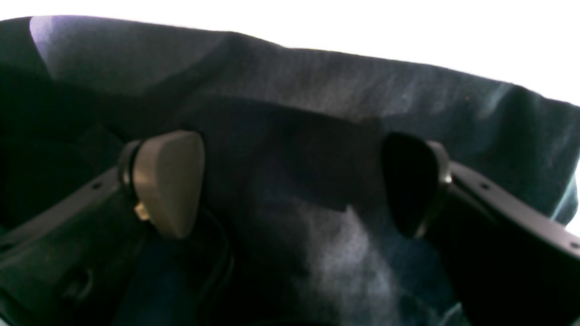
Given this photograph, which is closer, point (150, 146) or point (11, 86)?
point (150, 146)

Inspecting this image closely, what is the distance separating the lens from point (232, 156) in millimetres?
90

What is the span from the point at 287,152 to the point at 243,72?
0.03m

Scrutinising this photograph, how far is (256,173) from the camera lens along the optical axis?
3.52 inches

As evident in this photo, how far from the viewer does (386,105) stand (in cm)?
8.8

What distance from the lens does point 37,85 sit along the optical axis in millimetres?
91

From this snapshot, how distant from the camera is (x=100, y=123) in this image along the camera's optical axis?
0.09m

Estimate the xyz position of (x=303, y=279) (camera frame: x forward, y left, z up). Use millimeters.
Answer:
(89, -5, -42)

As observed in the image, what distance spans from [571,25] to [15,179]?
0.767ft

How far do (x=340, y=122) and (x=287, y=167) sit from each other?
0.02 meters

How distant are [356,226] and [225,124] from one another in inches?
2.36

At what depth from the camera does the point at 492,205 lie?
56mm

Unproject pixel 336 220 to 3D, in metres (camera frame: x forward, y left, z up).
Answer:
(0.090, -0.017, -0.021)

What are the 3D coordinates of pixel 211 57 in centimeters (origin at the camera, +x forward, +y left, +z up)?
(8.7, 2.8, 3.7)

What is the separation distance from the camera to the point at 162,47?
0.287 feet

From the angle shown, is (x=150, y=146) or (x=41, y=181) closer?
(x=150, y=146)

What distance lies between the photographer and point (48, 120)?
9.2 centimetres

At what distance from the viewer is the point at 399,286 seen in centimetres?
9.1

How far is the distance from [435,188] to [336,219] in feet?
0.12

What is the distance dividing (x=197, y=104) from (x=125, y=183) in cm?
3.9

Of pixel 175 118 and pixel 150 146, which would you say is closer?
pixel 150 146
